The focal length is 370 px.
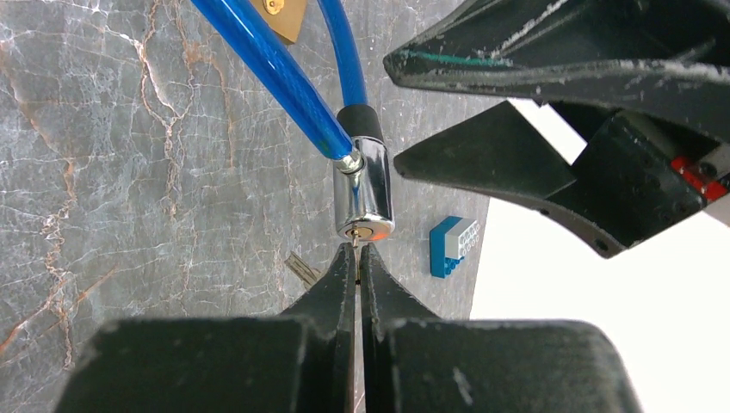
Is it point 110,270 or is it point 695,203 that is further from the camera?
point 110,270

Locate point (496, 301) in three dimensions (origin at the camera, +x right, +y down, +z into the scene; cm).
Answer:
(23.7, 16.8, 66.2)

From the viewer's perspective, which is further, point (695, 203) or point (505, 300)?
point (505, 300)

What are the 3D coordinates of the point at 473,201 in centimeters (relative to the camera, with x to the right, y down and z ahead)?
(17.5, -1.0, 59.3)

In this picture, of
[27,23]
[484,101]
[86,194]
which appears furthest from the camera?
[484,101]

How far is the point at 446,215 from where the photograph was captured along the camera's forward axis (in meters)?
0.515

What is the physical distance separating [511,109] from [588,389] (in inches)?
7.90

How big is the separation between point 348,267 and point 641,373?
2.074 ft

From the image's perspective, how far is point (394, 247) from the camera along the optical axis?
0.410 meters

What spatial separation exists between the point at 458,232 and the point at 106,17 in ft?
1.309

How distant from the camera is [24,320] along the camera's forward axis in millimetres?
161

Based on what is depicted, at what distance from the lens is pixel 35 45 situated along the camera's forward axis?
0.152 m

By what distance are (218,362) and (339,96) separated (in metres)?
0.294

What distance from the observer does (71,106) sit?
164mm

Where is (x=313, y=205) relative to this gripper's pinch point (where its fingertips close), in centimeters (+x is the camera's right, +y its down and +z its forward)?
(-3.8, -1.9, 14.9)

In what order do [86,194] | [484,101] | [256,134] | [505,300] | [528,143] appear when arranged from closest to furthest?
1. [86,194]
2. [528,143]
3. [256,134]
4. [484,101]
5. [505,300]

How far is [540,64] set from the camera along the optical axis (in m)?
0.119

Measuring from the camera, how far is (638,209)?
0.168 metres

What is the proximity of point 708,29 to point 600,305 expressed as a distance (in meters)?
0.582

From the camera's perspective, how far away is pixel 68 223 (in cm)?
16.9

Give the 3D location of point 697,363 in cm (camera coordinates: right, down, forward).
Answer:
(45.9, 21.4, 50.7)

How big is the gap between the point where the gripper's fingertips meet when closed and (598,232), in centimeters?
11.9

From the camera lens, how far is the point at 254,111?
9.52 inches

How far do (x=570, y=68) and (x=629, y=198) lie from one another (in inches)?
3.48

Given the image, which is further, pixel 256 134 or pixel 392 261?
pixel 392 261

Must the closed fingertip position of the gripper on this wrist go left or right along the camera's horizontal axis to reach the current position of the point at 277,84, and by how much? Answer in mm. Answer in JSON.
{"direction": "left", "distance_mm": 24}

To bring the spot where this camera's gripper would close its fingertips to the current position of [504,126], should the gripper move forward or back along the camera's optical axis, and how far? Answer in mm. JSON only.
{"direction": "forward", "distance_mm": 54}
